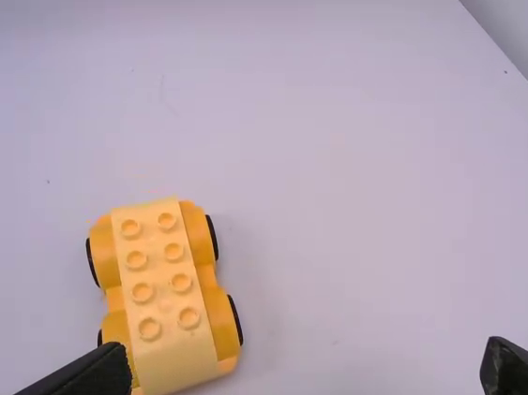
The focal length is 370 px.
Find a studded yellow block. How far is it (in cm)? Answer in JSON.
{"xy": [151, 251], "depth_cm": 16.5}
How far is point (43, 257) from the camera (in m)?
0.19
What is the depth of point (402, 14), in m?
0.39
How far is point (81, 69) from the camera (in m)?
0.26
